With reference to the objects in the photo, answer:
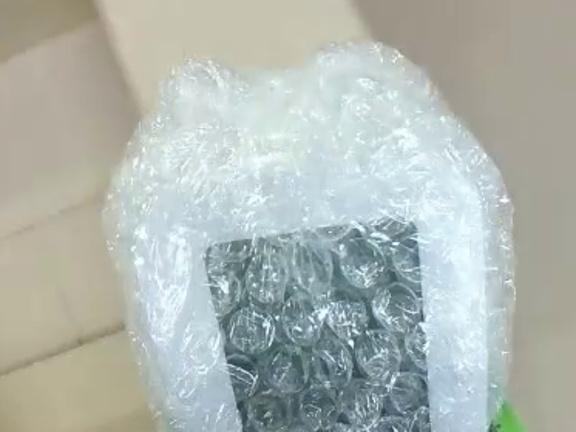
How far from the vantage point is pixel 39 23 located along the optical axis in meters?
0.339

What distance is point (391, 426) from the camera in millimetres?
108

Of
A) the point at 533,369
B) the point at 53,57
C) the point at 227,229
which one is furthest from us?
the point at 533,369

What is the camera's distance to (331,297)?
0.335 ft

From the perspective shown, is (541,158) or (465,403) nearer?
(465,403)

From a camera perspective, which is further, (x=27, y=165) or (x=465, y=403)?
(x=27, y=165)

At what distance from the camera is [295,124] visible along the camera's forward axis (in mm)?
101

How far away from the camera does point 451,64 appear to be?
15.05 inches

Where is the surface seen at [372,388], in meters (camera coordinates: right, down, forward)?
(0.017, 0.034, 0.106)

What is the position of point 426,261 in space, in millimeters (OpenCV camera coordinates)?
(26, 8, 101)

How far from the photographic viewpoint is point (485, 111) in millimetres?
385

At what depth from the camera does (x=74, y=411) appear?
38.2cm

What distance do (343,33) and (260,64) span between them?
0.148 feet

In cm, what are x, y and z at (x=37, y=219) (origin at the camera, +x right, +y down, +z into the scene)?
(-18.0, 0.1, 37.5)

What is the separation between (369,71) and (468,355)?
0.060 metres

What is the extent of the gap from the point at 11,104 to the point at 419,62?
0.296m

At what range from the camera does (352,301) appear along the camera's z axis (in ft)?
0.335

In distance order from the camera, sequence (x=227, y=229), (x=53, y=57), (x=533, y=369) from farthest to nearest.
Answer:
1. (x=533, y=369)
2. (x=53, y=57)
3. (x=227, y=229)

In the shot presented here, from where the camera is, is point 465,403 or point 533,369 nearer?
point 465,403

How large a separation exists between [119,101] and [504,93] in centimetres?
27.6

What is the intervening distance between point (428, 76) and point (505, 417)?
0.309 m

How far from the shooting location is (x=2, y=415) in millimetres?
380

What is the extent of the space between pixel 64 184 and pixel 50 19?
0.116 metres
